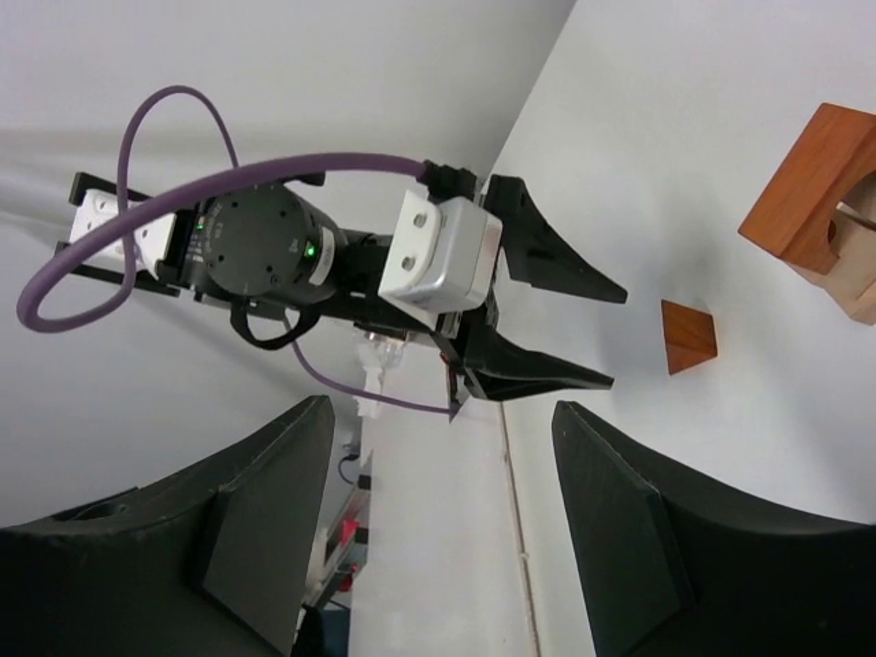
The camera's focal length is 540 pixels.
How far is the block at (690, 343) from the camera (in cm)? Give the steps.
Physical span ≈ 3.9 cm
Endpoints: (685, 307), (694, 366)
Span in pixels = sqrt((694 - 685)^2 + (366 - 307)^2) = 60 px
Depth = focal length * physical span / span in pixels = 540 * 3.9 / 60 = 35.1 cm
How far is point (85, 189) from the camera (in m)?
0.436
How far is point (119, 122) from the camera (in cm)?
86.4
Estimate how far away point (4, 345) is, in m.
1.175
